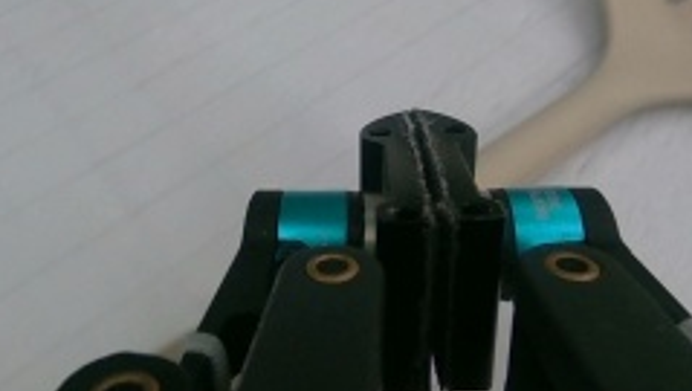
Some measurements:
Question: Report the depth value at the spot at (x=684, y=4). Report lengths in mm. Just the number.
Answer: 183

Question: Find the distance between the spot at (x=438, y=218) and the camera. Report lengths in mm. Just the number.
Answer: 76

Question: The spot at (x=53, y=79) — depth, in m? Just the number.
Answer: 0.19

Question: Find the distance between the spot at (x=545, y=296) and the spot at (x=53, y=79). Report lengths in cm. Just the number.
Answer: 17

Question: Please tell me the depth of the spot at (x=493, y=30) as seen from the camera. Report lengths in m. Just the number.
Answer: 0.19

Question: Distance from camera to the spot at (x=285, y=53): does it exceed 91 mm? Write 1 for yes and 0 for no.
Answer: 1

